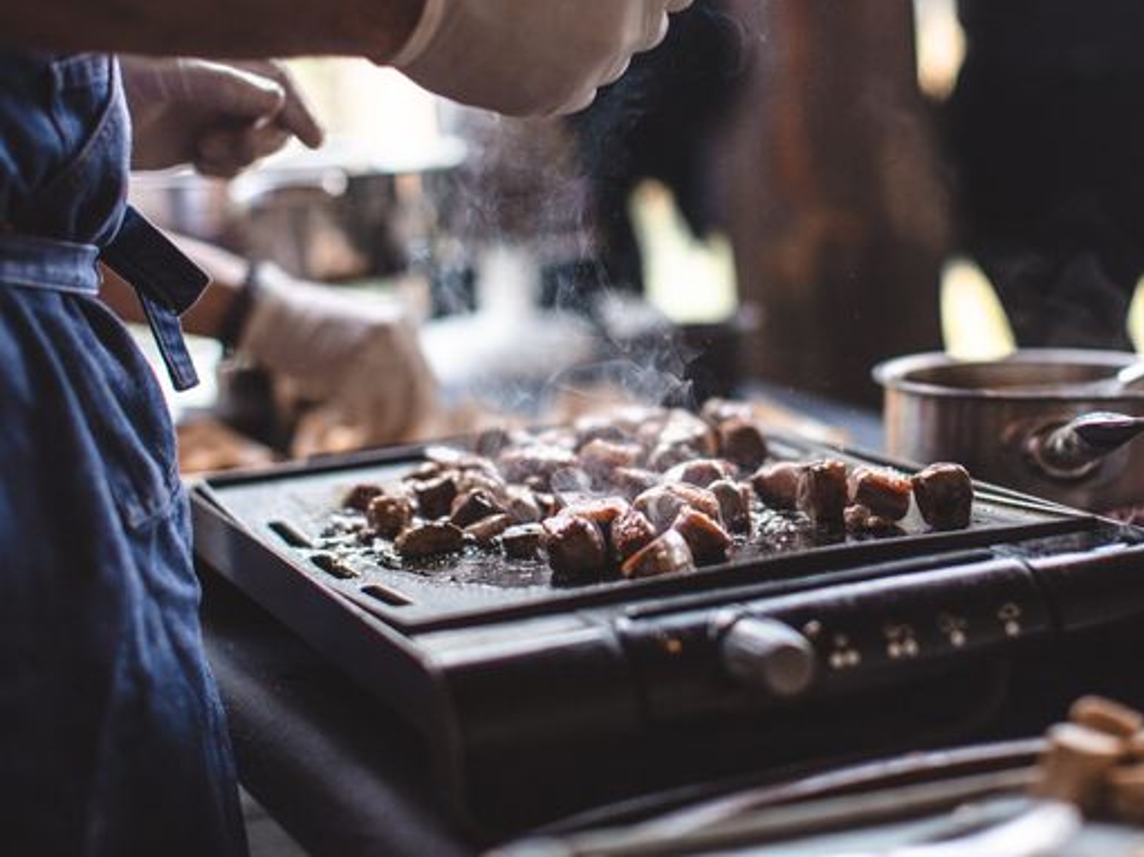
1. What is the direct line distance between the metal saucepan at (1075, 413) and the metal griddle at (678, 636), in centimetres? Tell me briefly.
roughly 35.3 cm
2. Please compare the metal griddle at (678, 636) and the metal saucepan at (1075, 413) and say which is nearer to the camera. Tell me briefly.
The metal griddle is closer.
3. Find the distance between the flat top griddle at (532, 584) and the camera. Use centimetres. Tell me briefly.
I'd estimate 116.0 cm.
